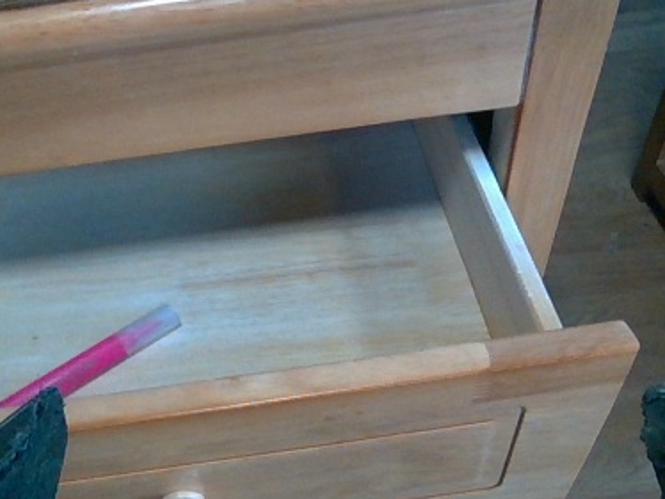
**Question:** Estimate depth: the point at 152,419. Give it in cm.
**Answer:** roughly 25.8 cm

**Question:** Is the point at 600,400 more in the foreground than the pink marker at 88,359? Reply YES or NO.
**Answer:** YES

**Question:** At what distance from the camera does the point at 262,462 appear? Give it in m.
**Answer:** roughly 0.291 m

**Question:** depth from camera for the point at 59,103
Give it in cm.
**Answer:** roughly 31.2 cm

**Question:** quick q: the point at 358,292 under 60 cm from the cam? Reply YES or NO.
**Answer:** YES

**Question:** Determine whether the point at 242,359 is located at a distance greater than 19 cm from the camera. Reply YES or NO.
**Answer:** YES

